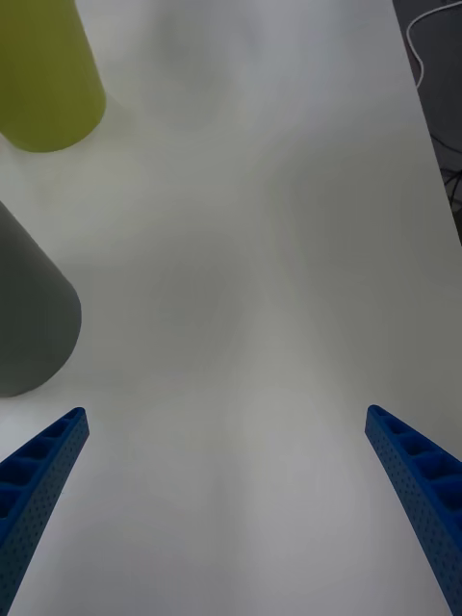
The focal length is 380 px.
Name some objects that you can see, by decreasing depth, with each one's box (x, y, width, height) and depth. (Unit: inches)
- yellow-green cup: [0, 0, 106, 152], 17.8 in
- dark gray cup: [0, 202, 81, 195], 13.1 in

